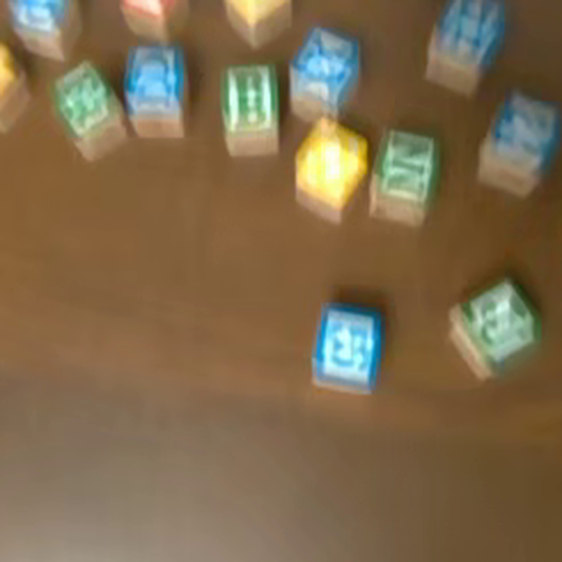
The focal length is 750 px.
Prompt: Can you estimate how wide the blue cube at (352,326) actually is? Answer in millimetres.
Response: Approx. 30 millimetres.

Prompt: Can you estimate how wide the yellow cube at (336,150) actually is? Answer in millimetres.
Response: Approx. 35 millimetres.

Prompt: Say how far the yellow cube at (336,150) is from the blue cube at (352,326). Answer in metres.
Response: Approx. 0.093 metres.

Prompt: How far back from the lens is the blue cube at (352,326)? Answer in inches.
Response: Approx. 14.7 inches.

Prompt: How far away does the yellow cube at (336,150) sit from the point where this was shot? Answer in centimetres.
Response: Approx. 39.2 centimetres.

